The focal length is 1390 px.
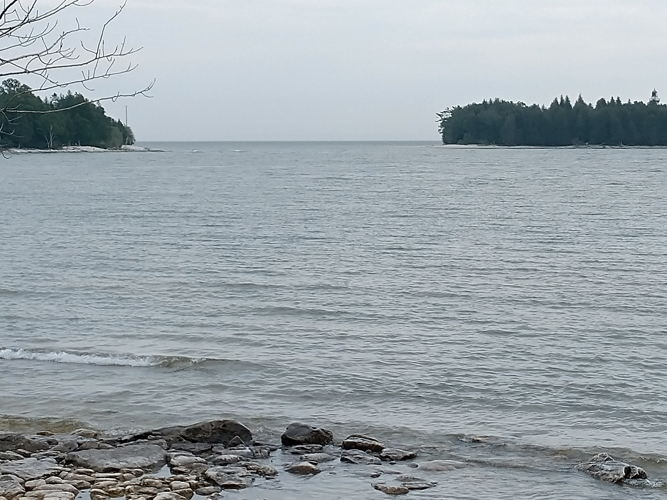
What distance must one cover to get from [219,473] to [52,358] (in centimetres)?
1004

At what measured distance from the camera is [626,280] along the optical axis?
121 feet

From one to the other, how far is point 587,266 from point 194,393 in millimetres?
22440

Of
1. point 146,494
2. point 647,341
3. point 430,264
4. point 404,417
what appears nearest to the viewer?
point 146,494

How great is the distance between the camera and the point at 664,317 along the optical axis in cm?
2916

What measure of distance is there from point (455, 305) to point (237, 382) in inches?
394

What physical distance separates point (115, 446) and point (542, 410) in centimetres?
603

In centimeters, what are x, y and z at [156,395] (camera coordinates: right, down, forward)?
(-267, 221, 2133)

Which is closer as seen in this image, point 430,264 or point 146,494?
point 146,494

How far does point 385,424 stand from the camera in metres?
18.8

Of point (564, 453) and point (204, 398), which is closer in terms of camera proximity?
point (564, 453)

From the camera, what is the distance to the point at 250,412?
19.9 m

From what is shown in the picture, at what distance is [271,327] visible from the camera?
2840 cm

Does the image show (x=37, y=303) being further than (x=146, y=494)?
Yes

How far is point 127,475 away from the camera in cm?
1574

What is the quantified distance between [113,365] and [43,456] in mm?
7299

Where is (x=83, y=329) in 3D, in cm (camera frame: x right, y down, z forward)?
(-511, 164, 2902)

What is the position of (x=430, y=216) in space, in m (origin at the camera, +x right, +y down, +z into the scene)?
(4.68, -1.58, 66.30)

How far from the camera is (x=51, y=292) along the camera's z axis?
35752 millimetres

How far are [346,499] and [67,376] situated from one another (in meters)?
9.44

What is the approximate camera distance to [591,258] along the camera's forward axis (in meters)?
44.2

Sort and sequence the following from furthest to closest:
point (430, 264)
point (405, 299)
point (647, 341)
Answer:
point (430, 264) > point (405, 299) > point (647, 341)

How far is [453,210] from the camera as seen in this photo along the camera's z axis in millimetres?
71655
